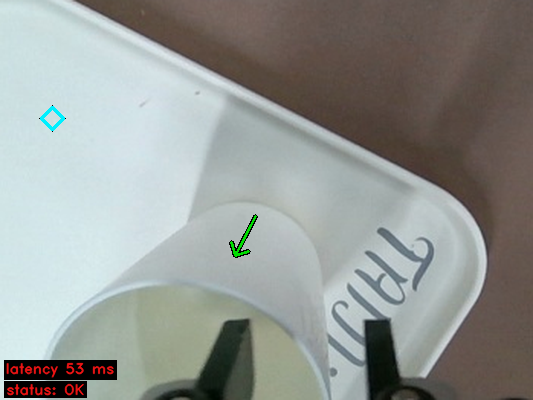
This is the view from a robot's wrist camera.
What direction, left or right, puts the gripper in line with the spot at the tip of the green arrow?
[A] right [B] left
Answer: [B]
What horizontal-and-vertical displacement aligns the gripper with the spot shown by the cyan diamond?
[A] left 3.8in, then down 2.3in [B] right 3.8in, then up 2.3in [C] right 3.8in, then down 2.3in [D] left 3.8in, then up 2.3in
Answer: [D]
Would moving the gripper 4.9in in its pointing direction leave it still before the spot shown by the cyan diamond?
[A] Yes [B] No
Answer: [B]
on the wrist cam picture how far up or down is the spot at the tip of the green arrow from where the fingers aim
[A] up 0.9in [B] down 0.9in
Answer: [A]
